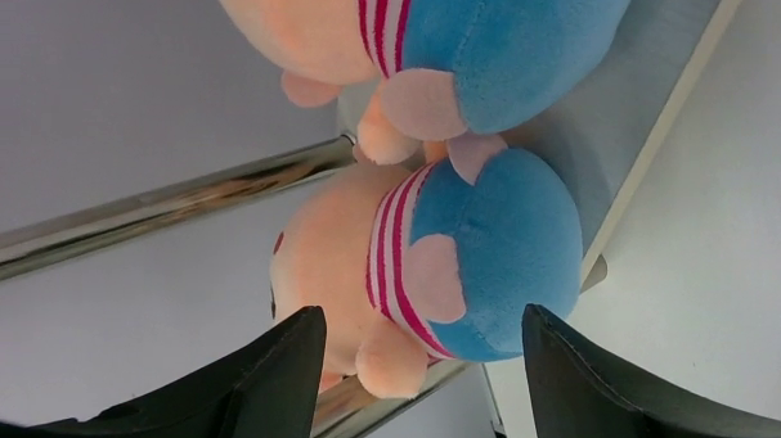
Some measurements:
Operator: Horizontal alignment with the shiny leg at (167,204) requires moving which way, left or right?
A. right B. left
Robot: B.
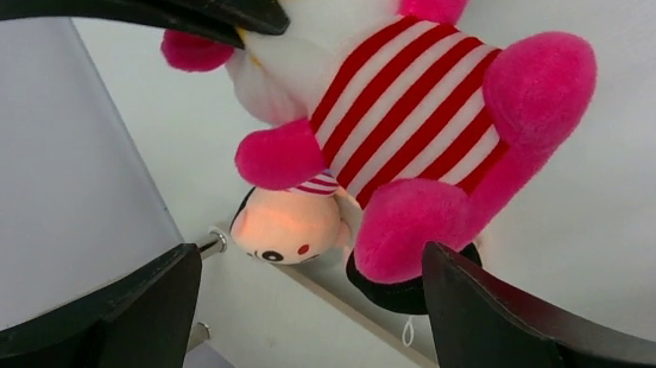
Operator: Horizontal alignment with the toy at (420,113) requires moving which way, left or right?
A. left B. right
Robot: B.
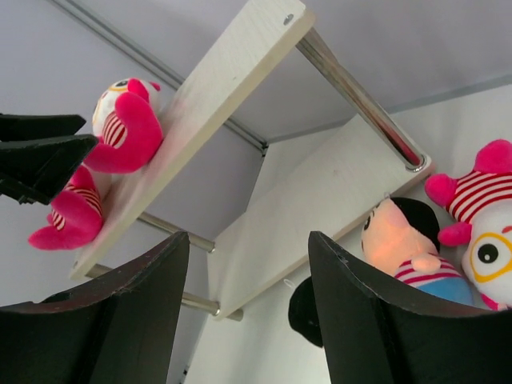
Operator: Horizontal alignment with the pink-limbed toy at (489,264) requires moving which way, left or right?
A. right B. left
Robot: A.
